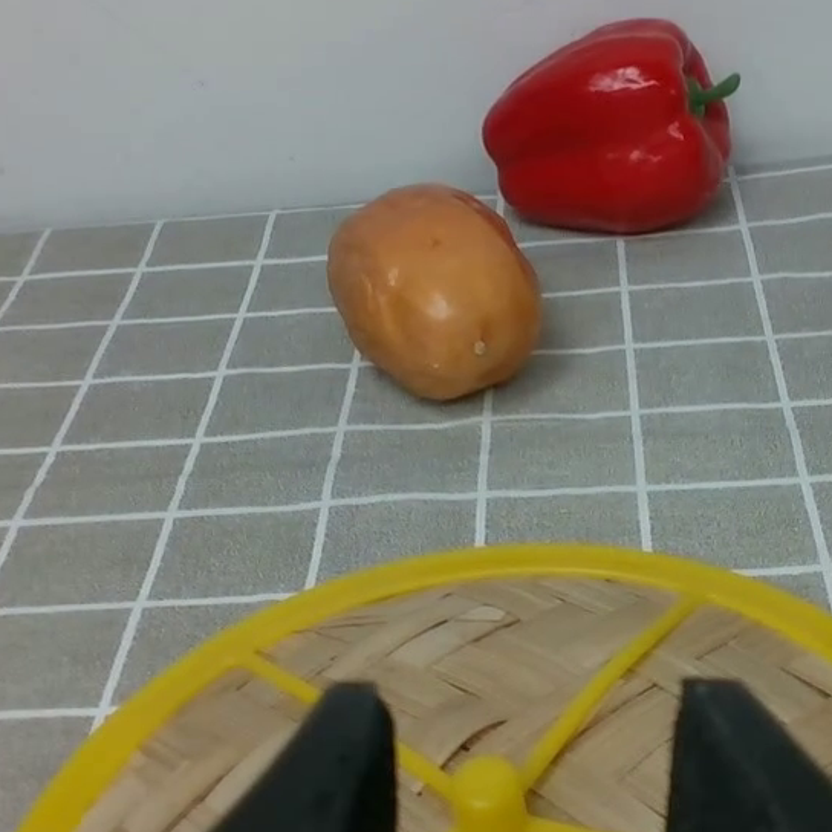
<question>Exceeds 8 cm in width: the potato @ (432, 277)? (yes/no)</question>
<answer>no</answer>
